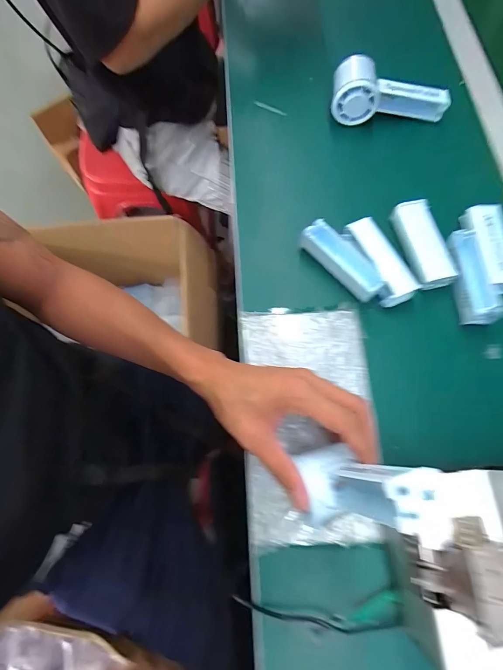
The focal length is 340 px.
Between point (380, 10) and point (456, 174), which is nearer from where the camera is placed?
point (456, 174)

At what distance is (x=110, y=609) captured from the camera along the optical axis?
0.440 metres

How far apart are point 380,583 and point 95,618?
1.232 feet

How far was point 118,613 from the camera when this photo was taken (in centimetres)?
44.0

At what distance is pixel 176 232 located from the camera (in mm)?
833

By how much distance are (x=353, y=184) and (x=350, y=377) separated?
1.218 ft

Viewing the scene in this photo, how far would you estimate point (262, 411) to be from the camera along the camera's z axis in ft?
0.911

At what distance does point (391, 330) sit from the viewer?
0.390 meters

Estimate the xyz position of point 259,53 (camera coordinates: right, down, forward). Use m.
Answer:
(0.014, -0.483, 0.590)

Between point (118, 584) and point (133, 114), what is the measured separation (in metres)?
0.746

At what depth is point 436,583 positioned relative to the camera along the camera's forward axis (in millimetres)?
233

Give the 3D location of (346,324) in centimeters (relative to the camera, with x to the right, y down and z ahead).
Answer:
(10.4, -1.1, 37.3)

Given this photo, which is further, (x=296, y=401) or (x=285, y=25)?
(x=285, y=25)

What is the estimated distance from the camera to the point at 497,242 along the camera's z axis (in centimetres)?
38.0

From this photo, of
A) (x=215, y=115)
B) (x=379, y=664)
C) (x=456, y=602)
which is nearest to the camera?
(x=456, y=602)

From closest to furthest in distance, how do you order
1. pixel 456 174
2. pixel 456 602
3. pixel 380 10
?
pixel 456 602, pixel 456 174, pixel 380 10

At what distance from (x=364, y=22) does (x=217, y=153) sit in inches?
15.19

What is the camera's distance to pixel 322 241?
383 millimetres

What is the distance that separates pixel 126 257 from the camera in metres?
0.917

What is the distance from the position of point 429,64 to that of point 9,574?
3.341ft

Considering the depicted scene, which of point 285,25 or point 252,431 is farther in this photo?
point 285,25

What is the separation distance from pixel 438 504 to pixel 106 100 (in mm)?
769

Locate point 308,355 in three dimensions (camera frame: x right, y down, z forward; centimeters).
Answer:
(6.0, 2.2, 35.9)
